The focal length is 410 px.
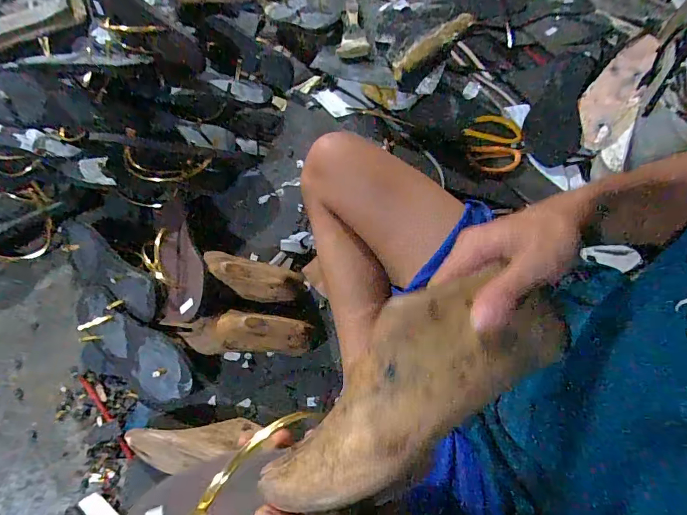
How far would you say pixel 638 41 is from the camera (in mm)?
776

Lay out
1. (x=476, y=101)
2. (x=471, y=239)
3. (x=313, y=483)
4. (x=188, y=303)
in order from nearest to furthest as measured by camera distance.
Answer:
(x=313, y=483) < (x=471, y=239) < (x=188, y=303) < (x=476, y=101)

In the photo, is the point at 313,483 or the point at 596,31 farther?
the point at 596,31

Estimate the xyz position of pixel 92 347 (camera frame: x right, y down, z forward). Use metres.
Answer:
(-0.380, 0.136, 0.621)

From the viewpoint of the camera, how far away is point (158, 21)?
69.3cm

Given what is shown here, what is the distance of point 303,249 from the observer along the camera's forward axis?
67.6 cm

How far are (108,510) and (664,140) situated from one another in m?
0.90

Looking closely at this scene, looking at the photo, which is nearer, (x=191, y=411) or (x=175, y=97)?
(x=191, y=411)

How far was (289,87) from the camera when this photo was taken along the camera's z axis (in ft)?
2.62

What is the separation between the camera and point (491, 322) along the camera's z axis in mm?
281

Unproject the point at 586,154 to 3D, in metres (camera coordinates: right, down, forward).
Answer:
(0.424, -0.180, 0.716)

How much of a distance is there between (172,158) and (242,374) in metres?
0.38

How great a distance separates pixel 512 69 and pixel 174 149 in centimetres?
64.7

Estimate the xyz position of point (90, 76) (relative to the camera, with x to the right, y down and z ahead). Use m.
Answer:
(-0.395, -0.283, 0.640)

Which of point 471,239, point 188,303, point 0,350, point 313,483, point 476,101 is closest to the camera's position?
point 313,483

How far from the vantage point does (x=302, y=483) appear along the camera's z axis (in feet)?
0.88

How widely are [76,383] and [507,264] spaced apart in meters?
0.65

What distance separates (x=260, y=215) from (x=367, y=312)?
29.2 cm

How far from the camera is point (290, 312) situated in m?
0.62

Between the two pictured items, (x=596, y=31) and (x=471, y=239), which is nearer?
(x=471, y=239)

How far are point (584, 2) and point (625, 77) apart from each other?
0.974 feet

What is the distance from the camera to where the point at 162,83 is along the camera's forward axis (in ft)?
2.31

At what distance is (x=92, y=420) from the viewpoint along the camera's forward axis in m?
0.61
